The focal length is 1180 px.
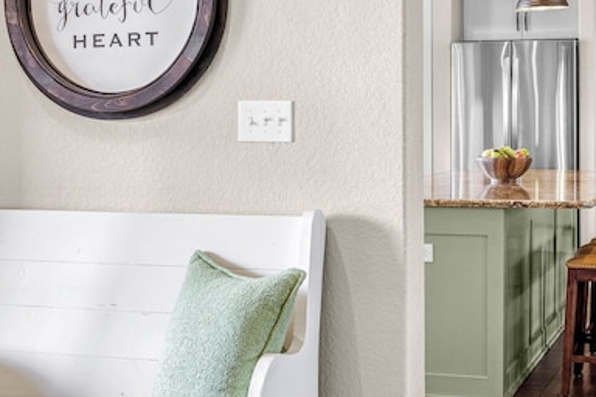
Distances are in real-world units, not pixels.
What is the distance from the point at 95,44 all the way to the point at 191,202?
21.2 inches

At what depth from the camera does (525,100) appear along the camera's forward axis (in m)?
7.56

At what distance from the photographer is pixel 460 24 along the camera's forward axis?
7.76m

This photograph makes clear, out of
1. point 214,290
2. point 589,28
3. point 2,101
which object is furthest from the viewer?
point 589,28

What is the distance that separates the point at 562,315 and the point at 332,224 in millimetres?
3482

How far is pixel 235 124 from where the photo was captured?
128 inches

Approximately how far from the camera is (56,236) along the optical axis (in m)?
3.34

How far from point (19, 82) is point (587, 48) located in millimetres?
4785

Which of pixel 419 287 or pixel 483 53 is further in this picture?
pixel 483 53

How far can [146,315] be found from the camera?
3192 millimetres

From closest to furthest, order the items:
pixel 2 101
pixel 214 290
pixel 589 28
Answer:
pixel 214 290 → pixel 2 101 → pixel 589 28

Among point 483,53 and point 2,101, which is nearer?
point 2,101

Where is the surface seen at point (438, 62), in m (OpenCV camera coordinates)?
(0.92, -0.89, 7.75)

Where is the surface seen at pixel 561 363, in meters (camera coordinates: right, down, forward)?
(1.25, 0.78, 5.62)

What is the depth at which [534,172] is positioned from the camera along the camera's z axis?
273 inches

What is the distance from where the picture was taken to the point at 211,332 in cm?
286

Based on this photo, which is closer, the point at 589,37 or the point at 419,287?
the point at 419,287

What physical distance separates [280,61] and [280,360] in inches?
33.3

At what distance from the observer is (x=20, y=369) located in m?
3.29

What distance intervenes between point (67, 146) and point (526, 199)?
6.84 ft

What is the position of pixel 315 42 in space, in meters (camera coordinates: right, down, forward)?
(0.05, -0.42, 3.15)

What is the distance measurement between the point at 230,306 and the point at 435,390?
217 cm

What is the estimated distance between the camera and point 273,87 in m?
3.21
